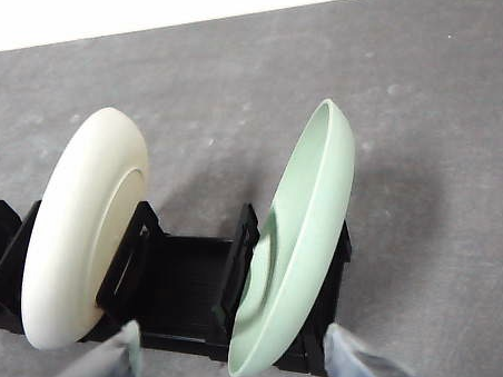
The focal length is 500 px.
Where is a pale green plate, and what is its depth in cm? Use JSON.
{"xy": [298, 239], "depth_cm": 25.4}
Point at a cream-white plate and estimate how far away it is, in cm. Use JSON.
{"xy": [82, 239], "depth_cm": 32.9}
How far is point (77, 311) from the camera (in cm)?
36.2
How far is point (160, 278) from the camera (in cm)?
48.2
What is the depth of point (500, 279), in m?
0.383
